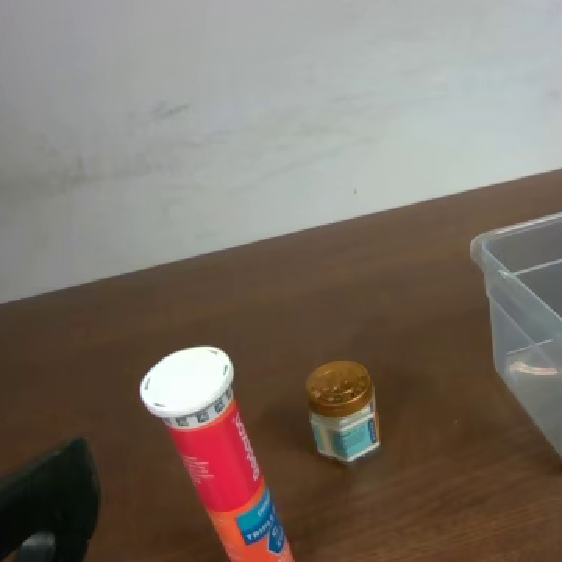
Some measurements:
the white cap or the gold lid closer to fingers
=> Given the white cap and the gold lid, the closer one to the gripper is the white cap.
